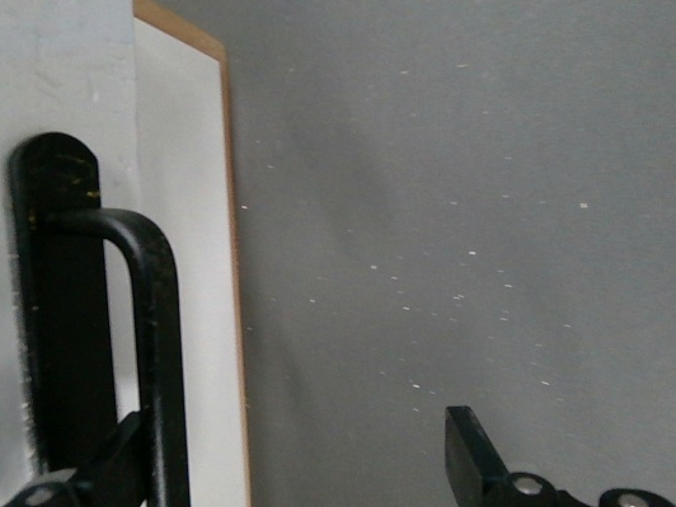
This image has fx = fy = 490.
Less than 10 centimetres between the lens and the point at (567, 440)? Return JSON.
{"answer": false}
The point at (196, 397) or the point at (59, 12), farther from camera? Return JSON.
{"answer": "point at (196, 397)"}
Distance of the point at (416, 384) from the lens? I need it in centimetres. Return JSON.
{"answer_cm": 28.2}
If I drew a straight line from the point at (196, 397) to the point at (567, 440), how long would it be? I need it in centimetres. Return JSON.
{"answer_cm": 19.9}
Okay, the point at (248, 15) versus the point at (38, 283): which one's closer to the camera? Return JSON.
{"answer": "point at (38, 283)"}
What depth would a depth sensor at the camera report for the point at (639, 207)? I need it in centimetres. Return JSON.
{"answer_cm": 24.3}
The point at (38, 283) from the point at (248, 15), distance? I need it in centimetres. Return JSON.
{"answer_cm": 20.5}
